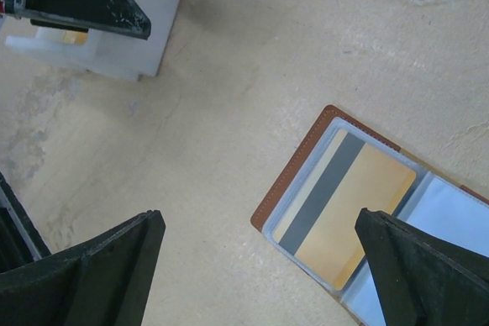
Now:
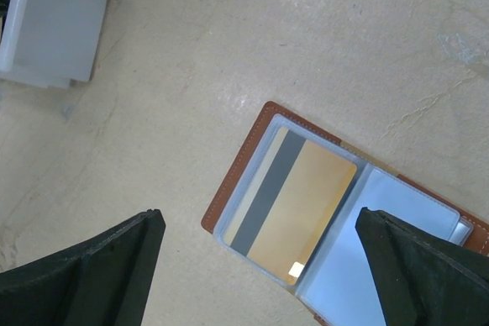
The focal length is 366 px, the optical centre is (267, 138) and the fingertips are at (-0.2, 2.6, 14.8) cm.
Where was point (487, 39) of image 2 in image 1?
out of view
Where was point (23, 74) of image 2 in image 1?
[101, 64]
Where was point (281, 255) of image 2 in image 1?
[329, 258]
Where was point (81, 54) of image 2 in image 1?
[151, 51]
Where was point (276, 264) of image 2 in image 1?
[323, 267]
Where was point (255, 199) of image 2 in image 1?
[307, 200]
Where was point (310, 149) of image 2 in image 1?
[368, 153]
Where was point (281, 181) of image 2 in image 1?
[335, 183]
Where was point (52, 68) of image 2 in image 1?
[127, 62]
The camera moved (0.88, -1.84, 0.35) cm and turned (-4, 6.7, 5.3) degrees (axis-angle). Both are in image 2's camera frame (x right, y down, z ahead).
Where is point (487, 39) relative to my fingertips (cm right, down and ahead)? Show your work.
In image 1: out of view, so can't triangulate
Estimated depth ≈ 21.2 cm
Right of the camera ≈ 12.9 cm
Down from the camera ≈ -5.8 cm
Offset = (right, down, depth) - fingertips = (12.9, -5.8, 21.2) - (-0.2, 2.6, 14.8) = (13.1, -8.4, 6.4) cm
If I closed now, would that point be between the fingertips? no
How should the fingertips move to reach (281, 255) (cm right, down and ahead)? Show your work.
In image 1: (329, 258)
Lens distortion: small
Corrected for the turn = (329, 258) rotated by (4, -6.7, -5.3) degrees = (294, 225)
Shift in y = 225 - 255 = -30 px
Pixels from centre = 225 - 138 = 87 px
Depth = (focal length * move down - pixels from centre * move ahead) / shift = (366 * (-1.84) - 87 * 0.35) / (-30) = (-673.44 - 30.45) / (-30) = -703.89 / (-30) = 23.5 cm
Right of the camera = (x - centre x) * depth / focal length = (281 - 267) * 23.5 / 366 = 0.9 cm
Down from the camera = (y - centre y) * depth / focal length = (255 - 138) * 23.5 / 366 = 7.5 cm
Offset = (right, down, depth) - fingertips = (0.9, 7.5, 23.5) - (-0.2, 2.6, 14.8) = (1.1, 4.9, 8.7) cm
If I closed now, would that point be between the fingertips? no
